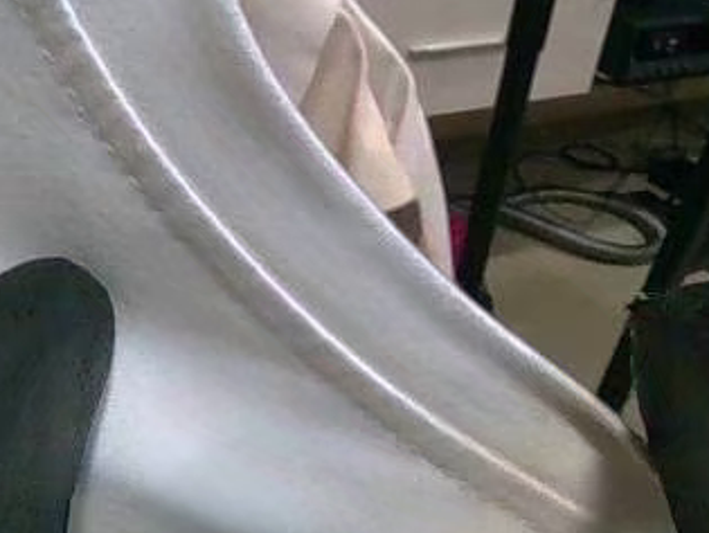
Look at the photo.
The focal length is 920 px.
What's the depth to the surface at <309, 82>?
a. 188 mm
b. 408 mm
b. 408 mm
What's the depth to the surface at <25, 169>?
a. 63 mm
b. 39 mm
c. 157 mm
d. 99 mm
d. 99 mm
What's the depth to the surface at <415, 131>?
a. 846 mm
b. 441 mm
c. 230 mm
b. 441 mm
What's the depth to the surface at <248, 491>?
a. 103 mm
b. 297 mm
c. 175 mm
a. 103 mm
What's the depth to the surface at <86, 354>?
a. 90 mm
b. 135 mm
a. 90 mm
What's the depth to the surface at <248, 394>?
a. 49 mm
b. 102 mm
b. 102 mm
